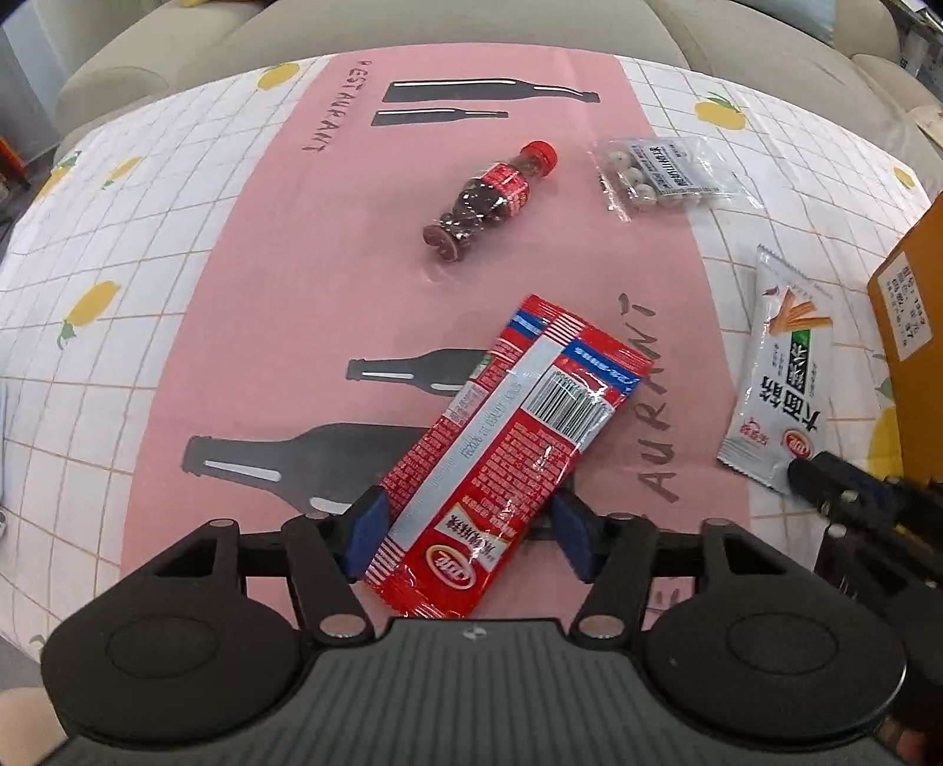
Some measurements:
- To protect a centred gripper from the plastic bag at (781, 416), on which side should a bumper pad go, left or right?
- Right.
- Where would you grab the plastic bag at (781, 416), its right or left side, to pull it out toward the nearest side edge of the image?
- Right.
